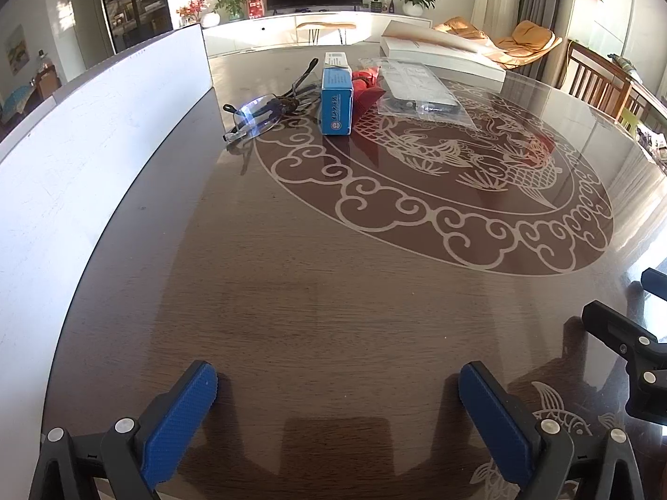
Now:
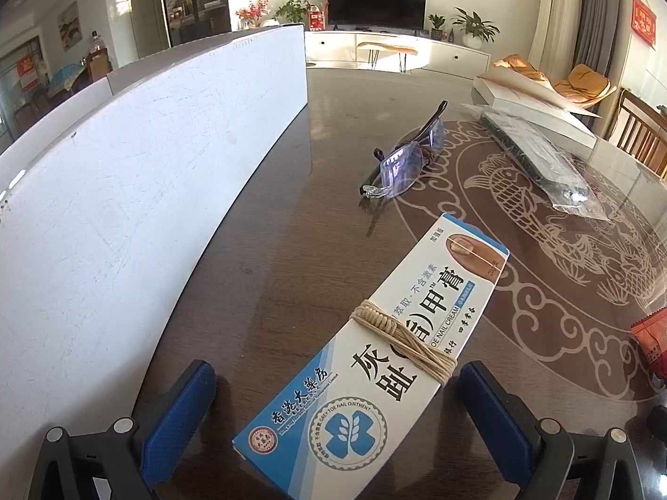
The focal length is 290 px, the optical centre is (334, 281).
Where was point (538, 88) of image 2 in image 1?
[444, 36]
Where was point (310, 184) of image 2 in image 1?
[196, 144]
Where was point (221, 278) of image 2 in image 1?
[127, 217]
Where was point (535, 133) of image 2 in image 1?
[422, 71]
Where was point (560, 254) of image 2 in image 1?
[411, 154]
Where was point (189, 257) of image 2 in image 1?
[107, 207]
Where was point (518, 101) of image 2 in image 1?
[416, 49]
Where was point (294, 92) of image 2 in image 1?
[196, 80]
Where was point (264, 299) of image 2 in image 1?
[150, 222]
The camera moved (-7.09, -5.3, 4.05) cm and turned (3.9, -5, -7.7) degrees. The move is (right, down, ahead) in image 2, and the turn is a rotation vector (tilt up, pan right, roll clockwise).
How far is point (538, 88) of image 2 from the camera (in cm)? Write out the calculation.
Same point in image 1: (444, 36)
Lens distortion: too large to triangulate
Estimated depth ≈ 32.1 cm
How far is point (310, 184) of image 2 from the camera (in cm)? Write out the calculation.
Same point in image 1: (196, 144)
Lens distortion: too large to triangulate
Estimated depth ≈ 19.2 cm
